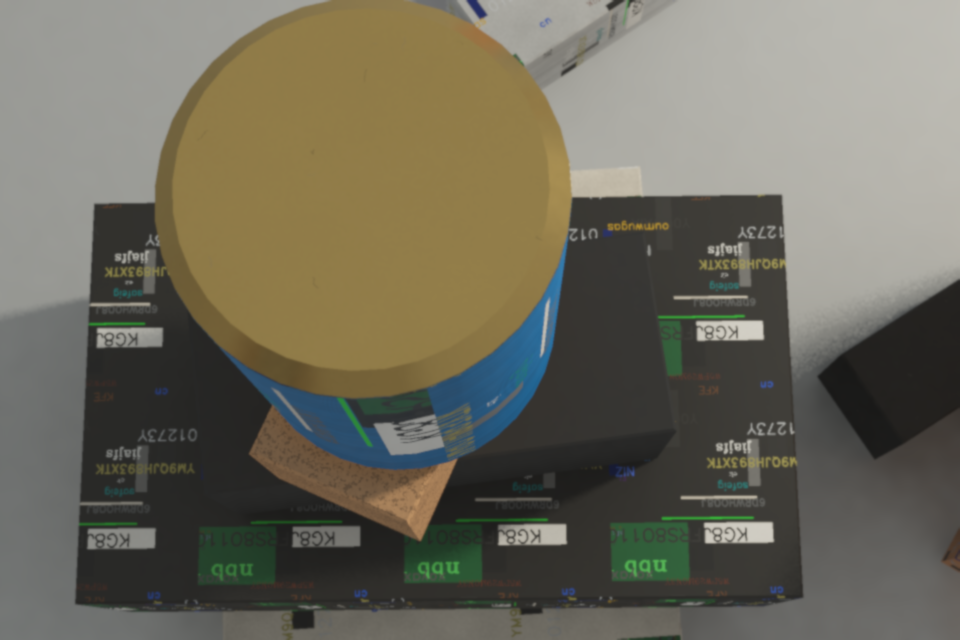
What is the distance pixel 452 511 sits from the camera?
18.83 inches

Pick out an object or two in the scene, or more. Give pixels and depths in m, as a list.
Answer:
- can (372, 226): 0.268 m

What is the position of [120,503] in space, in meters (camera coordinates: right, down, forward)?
(-0.112, 0.057, 0.481)

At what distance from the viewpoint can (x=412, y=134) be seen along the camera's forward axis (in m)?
0.271

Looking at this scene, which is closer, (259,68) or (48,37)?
(259,68)

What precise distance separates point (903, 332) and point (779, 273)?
8.1cm

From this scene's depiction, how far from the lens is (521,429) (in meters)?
0.423

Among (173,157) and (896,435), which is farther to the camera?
(896,435)

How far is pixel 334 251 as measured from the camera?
267 millimetres

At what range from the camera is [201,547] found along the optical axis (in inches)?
18.79

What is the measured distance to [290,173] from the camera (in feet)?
0.886

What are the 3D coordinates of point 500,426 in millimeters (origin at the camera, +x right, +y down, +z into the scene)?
(5, 25, 356)

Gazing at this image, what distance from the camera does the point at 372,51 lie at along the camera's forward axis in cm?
27.5

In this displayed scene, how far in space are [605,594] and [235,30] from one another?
0.945 ft

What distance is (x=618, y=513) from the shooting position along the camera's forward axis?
477mm

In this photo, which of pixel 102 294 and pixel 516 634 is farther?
pixel 516 634
